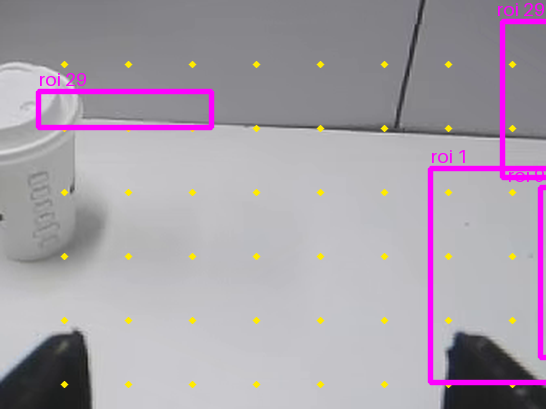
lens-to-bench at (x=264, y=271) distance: 53.6 cm.
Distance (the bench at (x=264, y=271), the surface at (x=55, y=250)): 14.1 cm.
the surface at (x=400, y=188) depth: 59.6 cm.
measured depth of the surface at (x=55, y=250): 53.6 cm.
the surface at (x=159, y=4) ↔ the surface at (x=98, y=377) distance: 26.8 cm.
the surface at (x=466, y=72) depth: 61.1 cm.
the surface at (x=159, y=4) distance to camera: 57.4 cm.
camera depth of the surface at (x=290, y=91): 62.8 cm.
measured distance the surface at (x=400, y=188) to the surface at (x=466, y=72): 10.5 cm.
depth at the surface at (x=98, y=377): 47.6 cm.
